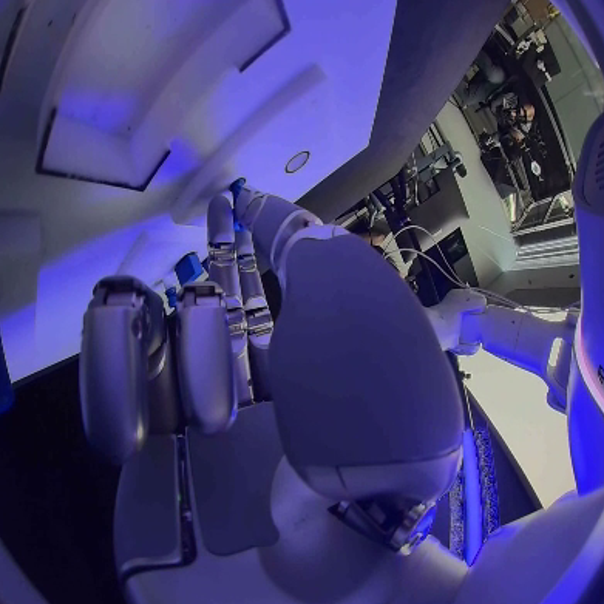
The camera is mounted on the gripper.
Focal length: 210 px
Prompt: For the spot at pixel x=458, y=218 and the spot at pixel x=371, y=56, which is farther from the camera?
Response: The spot at pixel x=458, y=218, I'd say.

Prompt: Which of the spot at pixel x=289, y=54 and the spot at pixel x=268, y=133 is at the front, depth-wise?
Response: It's the spot at pixel x=289, y=54.

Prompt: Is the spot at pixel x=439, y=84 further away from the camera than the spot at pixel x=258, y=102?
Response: yes

